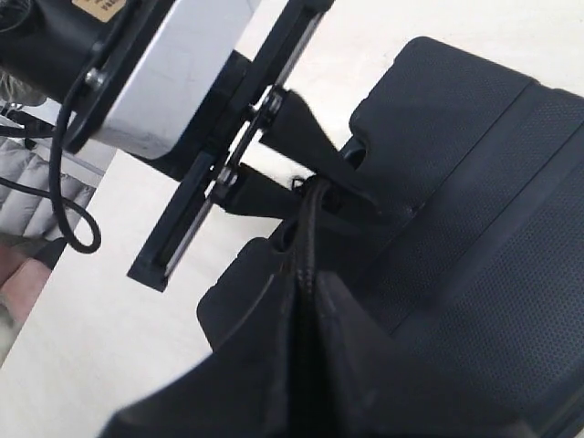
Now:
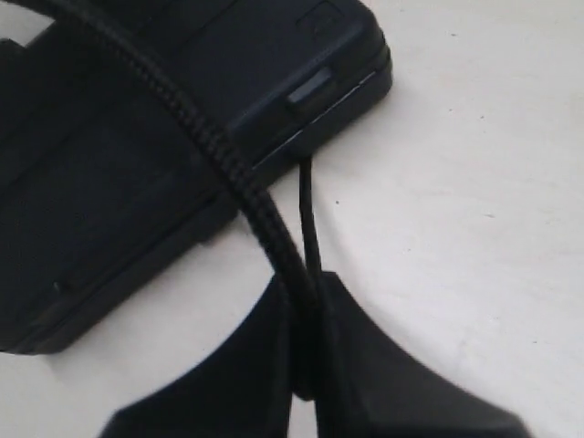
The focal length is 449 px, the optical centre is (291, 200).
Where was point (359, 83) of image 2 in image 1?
out of view
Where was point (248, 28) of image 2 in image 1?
[571, 211]
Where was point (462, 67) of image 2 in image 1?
out of view
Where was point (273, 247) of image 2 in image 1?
moved
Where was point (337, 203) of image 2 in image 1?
out of view
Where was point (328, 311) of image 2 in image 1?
on the gripper
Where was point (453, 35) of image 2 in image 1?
out of view
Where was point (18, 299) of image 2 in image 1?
out of view
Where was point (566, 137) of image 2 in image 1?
out of view
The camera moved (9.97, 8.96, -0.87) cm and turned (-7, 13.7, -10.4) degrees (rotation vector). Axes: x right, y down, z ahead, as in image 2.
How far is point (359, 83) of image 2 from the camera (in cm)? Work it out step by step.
Same point in image 1: out of view, so can't triangulate
Depth ≈ 23.7 cm
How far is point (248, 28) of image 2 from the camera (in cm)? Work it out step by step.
Same point in image 1: (571, 211)
Lens distortion: small
Corrected for the turn = (571, 211) rotated by (7, -13.7, 10.4) degrees = (438, 194)
Parallax in x = 438 - 248 = 190 px
Pixels from centre = 438 - 291 = 147 px
Depth = (focal length · move right - pixels from centre · move ahead) / parallax = (449 · 9.97 - 147 · (-0.87)) / 190 = (4476.53 - (-127.89)) / 190 = 4604.42 / 190 = 24.2 cm
